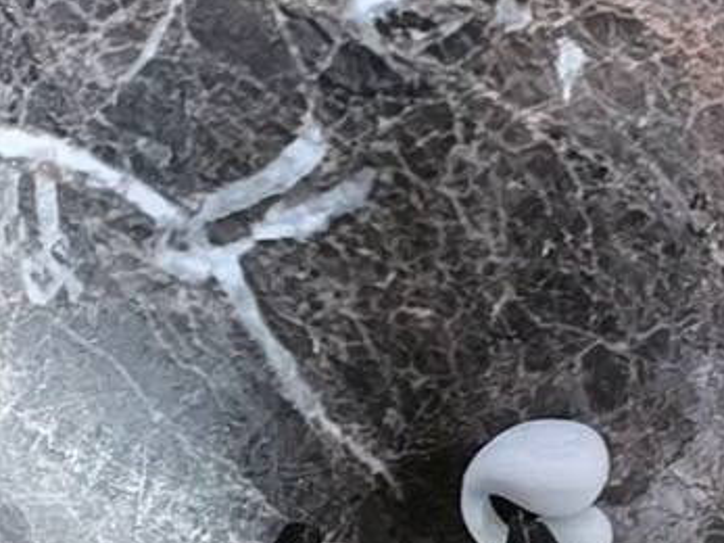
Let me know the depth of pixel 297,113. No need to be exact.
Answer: It's roughly 10 cm from the lens.
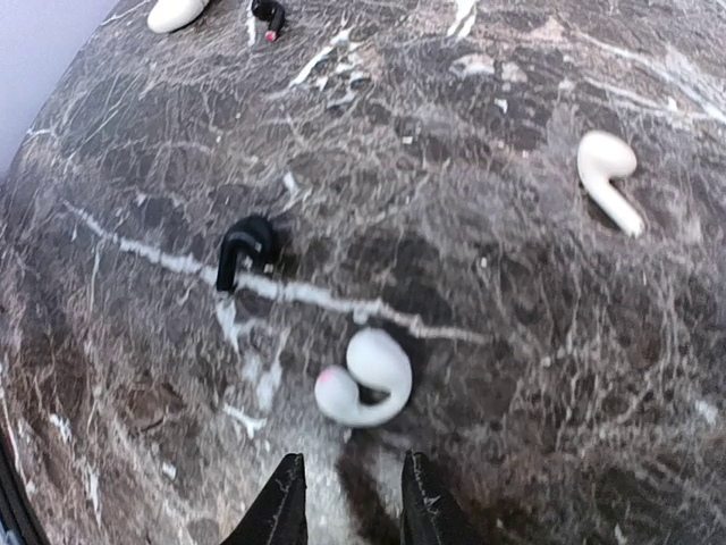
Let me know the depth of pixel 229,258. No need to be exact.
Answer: It's roughly 13 cm from the lens.
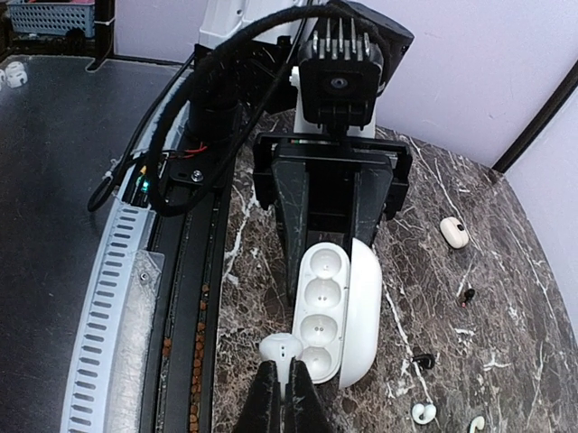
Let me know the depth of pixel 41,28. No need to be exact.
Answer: It's roughly 46 cm from the lens.
